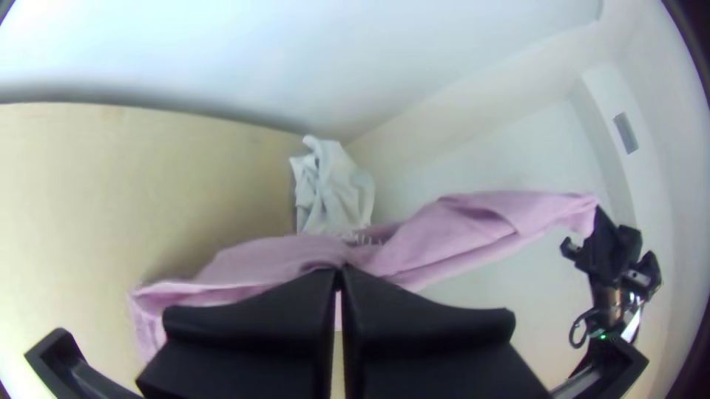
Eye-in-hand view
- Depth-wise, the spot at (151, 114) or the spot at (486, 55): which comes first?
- the spot at (151, 114)
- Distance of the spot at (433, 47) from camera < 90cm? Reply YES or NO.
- YES
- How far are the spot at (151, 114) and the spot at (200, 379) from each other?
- 46.2cm
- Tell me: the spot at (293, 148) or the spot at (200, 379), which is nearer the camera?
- the spot at (200, 379)
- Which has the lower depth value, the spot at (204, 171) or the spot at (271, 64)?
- the spot at (204, 171)
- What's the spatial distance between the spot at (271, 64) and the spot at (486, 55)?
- 69.6cm
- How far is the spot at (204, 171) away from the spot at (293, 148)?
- 25.3cm
